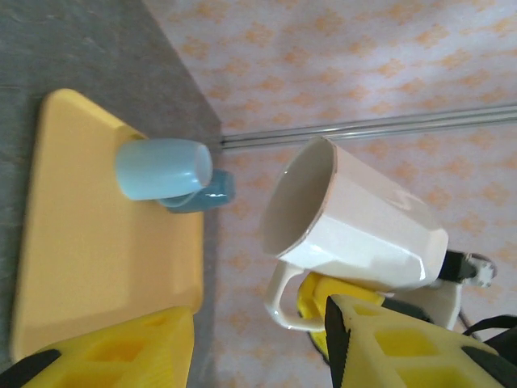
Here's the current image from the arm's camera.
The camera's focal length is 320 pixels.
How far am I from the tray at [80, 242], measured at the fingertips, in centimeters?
30.6 centimeters
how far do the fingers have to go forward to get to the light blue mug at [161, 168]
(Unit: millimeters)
294 millimeters
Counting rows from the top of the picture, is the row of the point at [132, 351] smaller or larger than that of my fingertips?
larger
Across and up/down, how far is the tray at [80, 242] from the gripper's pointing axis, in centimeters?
19.0 centimeters to the left / 12.0 centimeters down
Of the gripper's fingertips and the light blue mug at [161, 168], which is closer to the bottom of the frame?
the gripper's fingertips
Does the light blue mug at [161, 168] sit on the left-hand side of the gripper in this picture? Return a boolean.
true
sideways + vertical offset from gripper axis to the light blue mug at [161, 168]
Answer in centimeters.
11.9 centimeters to the left / 6.9 centimeters down
